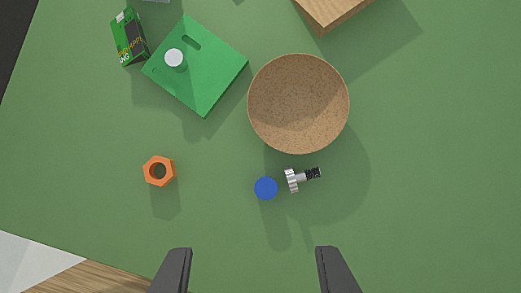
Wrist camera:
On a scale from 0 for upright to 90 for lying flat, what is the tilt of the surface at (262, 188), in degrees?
90°
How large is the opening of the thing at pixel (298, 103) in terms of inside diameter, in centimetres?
13cm
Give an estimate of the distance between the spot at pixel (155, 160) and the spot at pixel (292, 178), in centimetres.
19cm
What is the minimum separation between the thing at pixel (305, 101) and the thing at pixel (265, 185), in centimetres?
4cm
